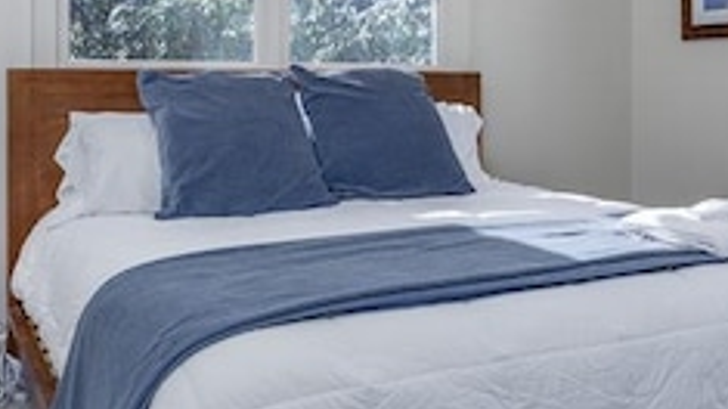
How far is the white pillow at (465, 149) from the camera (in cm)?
362.8
